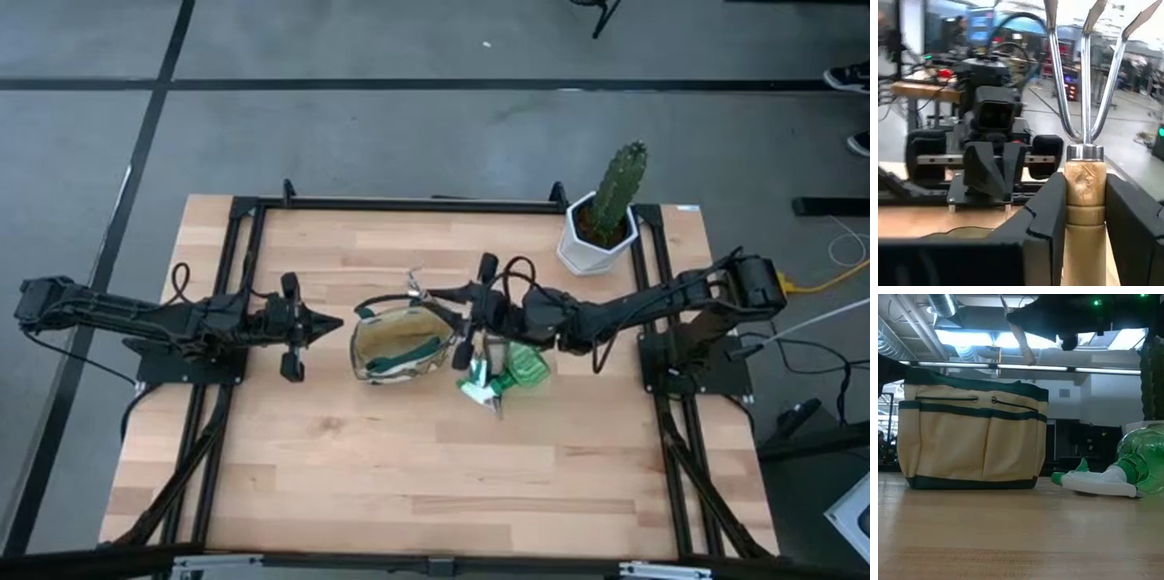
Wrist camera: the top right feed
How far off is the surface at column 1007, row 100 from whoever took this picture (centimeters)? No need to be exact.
Roughly 33 cm from the viewpoint.
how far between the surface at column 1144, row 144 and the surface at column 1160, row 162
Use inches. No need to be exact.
Roughly 26 in.
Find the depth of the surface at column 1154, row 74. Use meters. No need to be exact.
4.93 m.
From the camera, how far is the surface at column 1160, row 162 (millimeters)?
Around 3295 mm.
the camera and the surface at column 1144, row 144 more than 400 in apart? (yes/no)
no
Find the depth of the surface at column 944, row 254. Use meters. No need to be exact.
The depth is 0.04 m.
